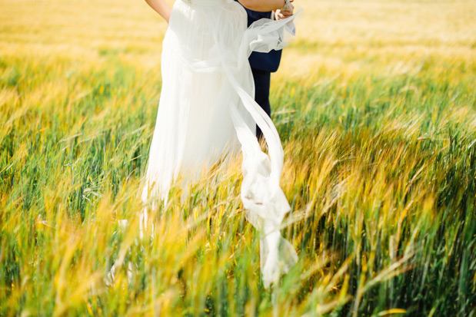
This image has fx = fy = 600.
Could you check if the navy suit trousers @ (261, 93) is closer to the camera than 7 meters? (Y/N)

Y

Could you check if the spot at (181, 122) is closer to the camera than 1 meter? (Y/N)

N

Could you check if the spot at (314, 263) is closer to the camera than 4.8 meters? (Y/N)

Y

Could you check if the spot at (348, 214) is closer to the camera than 1 meter? (Y/N)

N

Could you check if the spot at (188, 92) is closer to the camera than 2 meters? (Y/N)

N

How far apart are the navy suit trousers @ (261, 93) and the spot at (348, 214) in real space, point to point? (Unit: m)

0.94 meters

